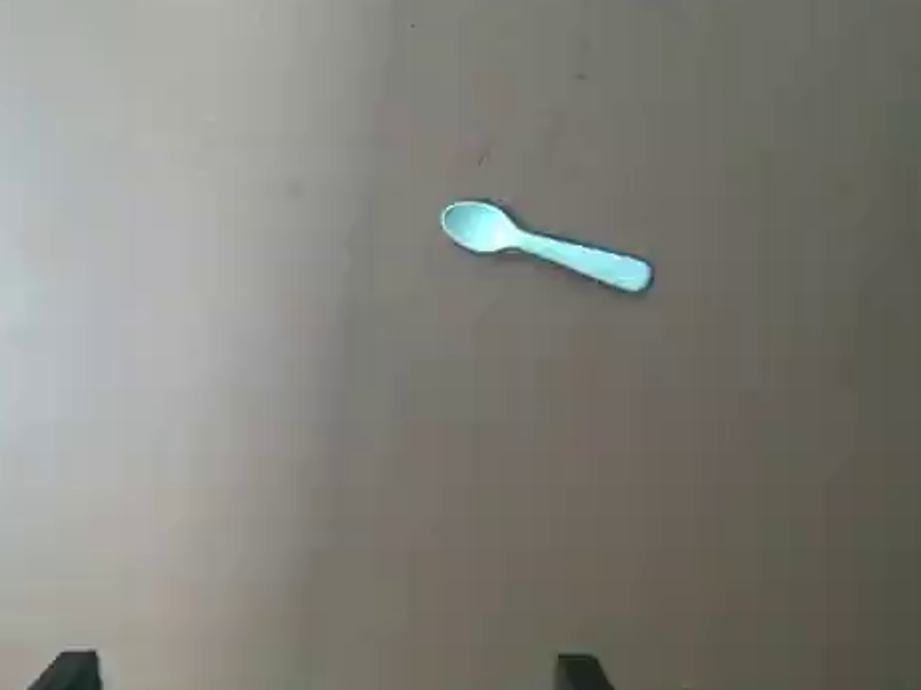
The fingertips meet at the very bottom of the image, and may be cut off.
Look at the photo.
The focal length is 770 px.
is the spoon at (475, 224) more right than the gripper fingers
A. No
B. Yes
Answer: B
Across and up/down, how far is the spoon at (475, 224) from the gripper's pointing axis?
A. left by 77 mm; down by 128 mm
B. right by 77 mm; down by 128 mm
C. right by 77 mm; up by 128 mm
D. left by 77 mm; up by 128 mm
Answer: C
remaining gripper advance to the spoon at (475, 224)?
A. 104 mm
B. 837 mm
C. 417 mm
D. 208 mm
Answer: C
